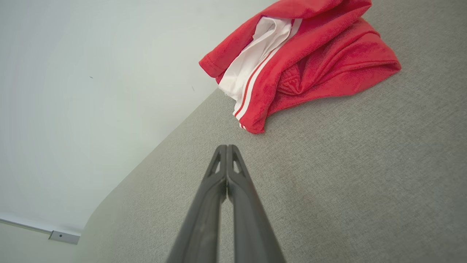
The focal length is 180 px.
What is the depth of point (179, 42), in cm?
51.2
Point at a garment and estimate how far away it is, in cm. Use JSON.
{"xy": [305, 53], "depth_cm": 19.1}
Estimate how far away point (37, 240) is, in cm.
80.4
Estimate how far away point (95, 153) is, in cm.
67.6
